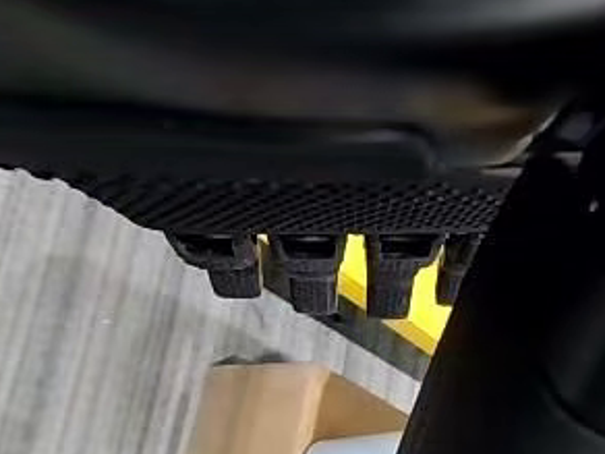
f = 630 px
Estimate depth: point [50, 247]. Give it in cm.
Approximately 64.4 cm.

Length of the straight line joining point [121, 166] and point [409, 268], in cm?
Approximately 8.2 cm.

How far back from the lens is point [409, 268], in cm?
Approximately 13.7 cm.

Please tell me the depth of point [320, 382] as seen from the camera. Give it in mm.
Approximately 660 mm.

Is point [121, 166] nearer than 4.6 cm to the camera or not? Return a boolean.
False

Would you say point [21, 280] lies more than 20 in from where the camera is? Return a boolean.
True

